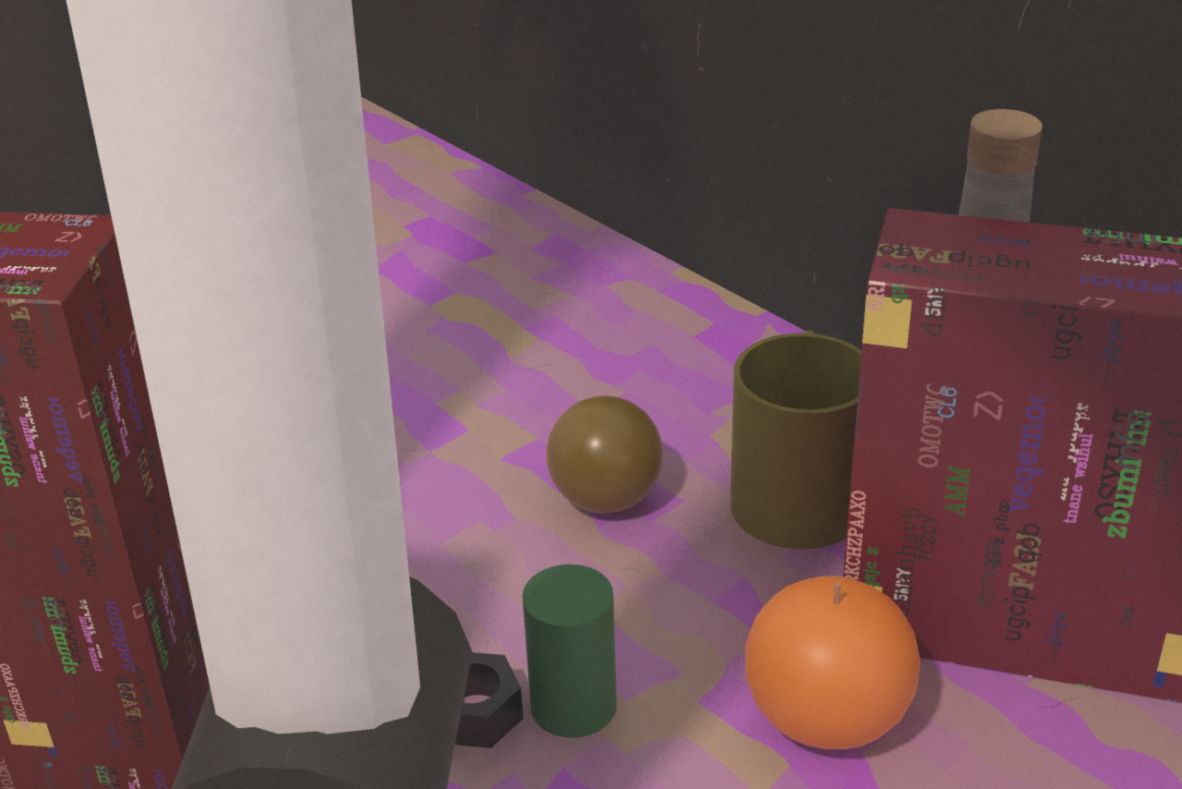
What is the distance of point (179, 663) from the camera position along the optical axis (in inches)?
22.16

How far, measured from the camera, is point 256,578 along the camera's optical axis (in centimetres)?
43.9

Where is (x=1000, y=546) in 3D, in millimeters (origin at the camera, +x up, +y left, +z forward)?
(-67, -180, 681)

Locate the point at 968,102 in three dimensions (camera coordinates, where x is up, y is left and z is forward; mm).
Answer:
(164, -212, 870)

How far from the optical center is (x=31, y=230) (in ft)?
1.620

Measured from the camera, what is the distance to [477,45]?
4.005ft

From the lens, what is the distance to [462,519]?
826mm

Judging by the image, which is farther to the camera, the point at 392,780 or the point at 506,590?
the point at 506,590

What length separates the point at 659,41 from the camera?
3.448 ft

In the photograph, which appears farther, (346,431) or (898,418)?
(898,418)

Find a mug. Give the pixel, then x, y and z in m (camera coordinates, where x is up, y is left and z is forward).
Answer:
[794,445], at (-0.025, -0.100, 0.761)

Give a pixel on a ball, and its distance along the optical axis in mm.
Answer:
(604, 454), 787 mm

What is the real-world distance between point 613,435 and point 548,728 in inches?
6.33

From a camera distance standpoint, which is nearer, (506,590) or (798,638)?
(798,638)

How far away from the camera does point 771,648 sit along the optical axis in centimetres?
66.0

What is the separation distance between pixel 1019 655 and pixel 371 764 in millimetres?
356

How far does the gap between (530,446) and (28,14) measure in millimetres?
405

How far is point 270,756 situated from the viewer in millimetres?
468

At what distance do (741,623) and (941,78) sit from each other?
339 millimetres
